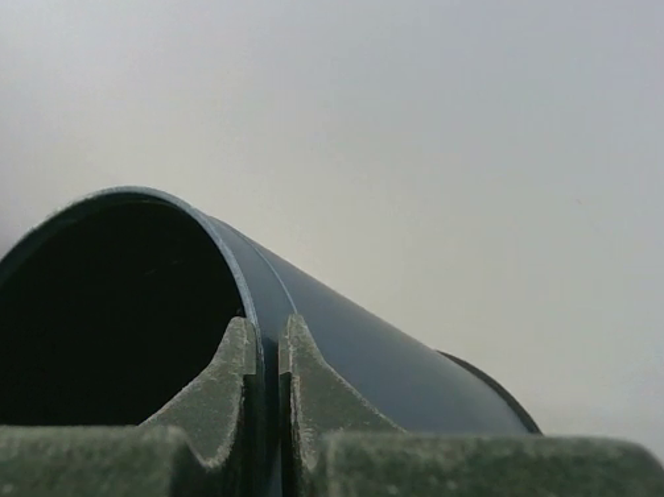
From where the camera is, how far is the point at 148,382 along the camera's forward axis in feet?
0.79

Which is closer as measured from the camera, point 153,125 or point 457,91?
point 457,91

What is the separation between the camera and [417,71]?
47.5 cm

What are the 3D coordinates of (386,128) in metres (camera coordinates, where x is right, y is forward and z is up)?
(0.046, 0.509, 0.105)

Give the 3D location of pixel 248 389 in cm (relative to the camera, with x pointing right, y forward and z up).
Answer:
(-1.4, 9.7, -2.4)

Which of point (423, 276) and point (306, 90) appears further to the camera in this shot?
point (423, 276)

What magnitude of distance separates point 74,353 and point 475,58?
14.45 inches

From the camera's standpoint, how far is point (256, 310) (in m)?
0.13

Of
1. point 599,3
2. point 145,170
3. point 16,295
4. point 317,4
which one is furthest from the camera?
point 145,170

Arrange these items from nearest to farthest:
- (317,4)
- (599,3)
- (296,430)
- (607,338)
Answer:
(296,430) → (599,3) → (317,4) → (607,338)

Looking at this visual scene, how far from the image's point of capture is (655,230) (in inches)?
18.86

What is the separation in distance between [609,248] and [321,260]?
0.875ft

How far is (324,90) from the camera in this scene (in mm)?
509

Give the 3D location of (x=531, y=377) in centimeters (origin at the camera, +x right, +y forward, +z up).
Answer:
(20.2, 59.9, -13.2)

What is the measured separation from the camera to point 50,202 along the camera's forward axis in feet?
2.31

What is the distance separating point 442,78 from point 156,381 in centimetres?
34.3

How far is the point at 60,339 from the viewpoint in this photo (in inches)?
8.88

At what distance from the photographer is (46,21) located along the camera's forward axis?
56.4 cm

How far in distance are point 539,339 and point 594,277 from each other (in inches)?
3.44

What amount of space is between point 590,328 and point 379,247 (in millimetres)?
207

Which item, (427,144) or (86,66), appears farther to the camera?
(86,66)

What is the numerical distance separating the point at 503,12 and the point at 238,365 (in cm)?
40.7

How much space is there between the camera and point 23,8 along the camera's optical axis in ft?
1.85
